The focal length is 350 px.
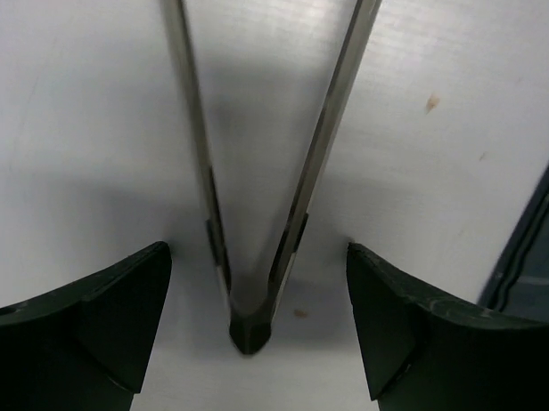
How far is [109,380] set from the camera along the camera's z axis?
0.093 m

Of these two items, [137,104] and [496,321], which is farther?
[137,104]

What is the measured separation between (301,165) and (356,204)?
0.028 meters

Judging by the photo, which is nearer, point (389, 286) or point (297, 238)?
point (389, 286)

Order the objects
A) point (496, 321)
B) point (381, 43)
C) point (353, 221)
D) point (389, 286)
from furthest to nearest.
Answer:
point (353, 221)
point (381, 43)
point (389, 286)
point (496, 321)

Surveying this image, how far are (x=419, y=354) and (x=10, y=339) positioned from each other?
7.9cm

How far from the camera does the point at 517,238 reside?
145mm

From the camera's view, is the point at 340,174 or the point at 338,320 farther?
the point at 338,320

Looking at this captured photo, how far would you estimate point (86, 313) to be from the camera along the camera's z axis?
0.082 m

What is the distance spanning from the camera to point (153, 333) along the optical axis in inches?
5.03

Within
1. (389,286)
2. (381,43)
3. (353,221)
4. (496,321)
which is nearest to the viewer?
(496,321)

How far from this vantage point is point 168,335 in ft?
0.542

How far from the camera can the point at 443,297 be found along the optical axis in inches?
3.41

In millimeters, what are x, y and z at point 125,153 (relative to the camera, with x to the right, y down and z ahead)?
(-57, -20, 132)

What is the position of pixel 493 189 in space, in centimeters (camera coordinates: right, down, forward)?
(8.7, -0.6, 13.9)

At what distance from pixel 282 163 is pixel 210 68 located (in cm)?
4.2

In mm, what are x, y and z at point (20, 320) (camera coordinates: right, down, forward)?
(-48, 22, 65)

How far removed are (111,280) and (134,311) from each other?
17 mm

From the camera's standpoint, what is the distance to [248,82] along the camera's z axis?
0.123 meters

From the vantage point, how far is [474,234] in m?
0.146

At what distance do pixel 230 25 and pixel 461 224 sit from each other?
0.385 ft

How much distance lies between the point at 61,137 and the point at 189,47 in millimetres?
59

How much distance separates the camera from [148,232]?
0.145m
